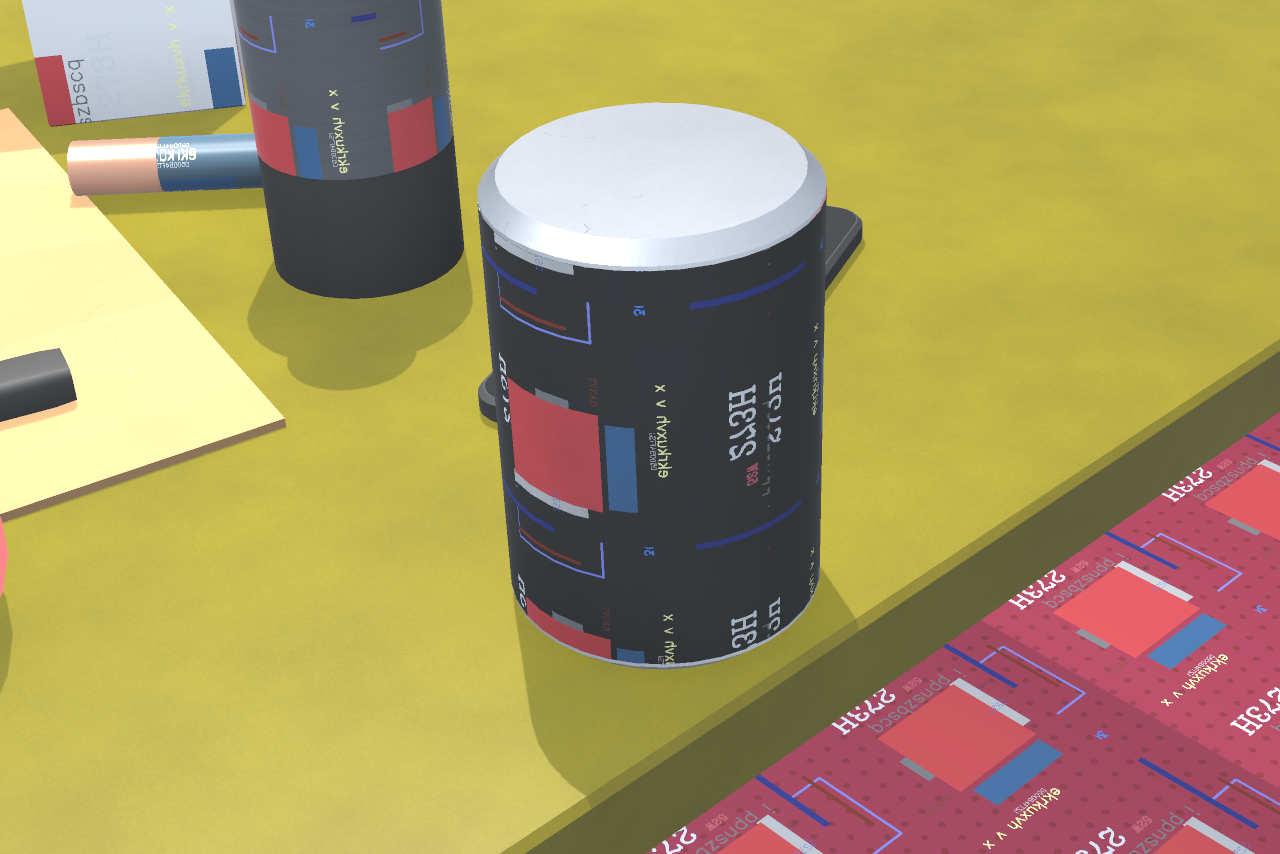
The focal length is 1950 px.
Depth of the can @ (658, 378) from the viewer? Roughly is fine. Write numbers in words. Forty centimetres.
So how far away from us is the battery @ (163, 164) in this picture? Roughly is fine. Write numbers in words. Sixty-four centimetres.
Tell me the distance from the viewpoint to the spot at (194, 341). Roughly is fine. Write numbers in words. Fifty-seven centimetres.
